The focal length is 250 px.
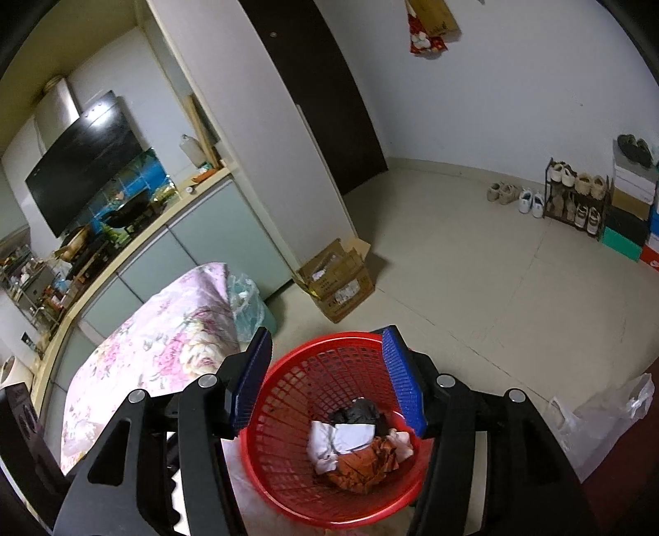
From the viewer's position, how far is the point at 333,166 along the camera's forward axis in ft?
6.484

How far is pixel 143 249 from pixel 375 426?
1.175m

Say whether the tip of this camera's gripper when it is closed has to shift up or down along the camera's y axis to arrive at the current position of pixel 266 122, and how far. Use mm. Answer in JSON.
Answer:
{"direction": "up", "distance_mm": 585}

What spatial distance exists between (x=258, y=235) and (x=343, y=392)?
3.484 ft

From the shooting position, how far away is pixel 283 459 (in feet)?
0.755

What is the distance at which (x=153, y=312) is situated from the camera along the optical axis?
474 mm

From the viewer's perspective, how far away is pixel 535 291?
0.792 meters

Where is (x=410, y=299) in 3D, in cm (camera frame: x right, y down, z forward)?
(36.6, 12.6, 107.1)

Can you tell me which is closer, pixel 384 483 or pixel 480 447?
pixel 384 483

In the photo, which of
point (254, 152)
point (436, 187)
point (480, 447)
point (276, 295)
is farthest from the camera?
point (436, 187)

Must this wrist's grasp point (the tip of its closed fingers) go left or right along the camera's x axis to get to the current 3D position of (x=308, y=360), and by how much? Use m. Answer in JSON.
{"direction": "left", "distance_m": 0.023}

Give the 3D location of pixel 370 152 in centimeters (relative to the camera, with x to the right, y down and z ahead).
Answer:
(38.4, -106.6, 208.0)

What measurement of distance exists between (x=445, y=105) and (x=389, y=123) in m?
0.610

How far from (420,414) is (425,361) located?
25mm

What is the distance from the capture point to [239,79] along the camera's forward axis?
67.5 cm

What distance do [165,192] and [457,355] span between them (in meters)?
1.773

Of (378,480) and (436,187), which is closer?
(378,480)

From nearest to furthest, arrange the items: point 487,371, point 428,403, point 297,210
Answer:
point 428,403 → point 487,371 → point 297,210

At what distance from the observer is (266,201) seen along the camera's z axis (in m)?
0.933

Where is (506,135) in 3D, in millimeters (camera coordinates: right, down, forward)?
(1107, -836, 1106)

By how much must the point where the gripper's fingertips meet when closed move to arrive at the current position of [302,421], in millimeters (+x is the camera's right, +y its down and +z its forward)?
(-34, 162, 163)

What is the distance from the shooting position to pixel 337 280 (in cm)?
105.4

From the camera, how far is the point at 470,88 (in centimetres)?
106.0

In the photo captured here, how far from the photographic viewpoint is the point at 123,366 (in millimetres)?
370

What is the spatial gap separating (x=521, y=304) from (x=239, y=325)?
1.230 m

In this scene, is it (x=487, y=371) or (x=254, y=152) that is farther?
(x=254, y=152)

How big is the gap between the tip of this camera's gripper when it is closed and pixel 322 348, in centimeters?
15.4
